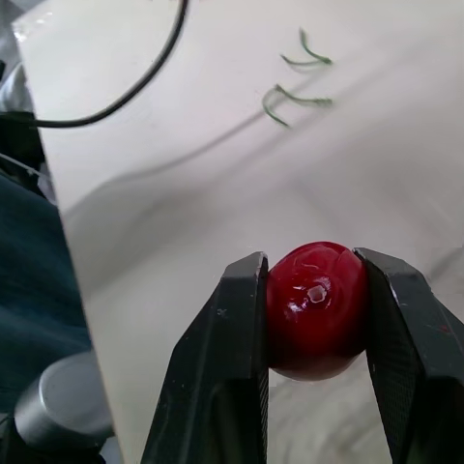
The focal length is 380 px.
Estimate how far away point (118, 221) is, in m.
0.280
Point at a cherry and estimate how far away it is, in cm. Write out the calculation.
Location: (315, 309)
Opposite edges: (317, 242), (317, 379)
Apparent size = 379 - 242 = 137 px
Real size ≈ 3.0 cm
Distance = focal length × real size / apparent size = 380 × 3.0 / 137 = 8.3 cm
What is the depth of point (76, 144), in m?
0.339
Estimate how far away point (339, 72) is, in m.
0.280
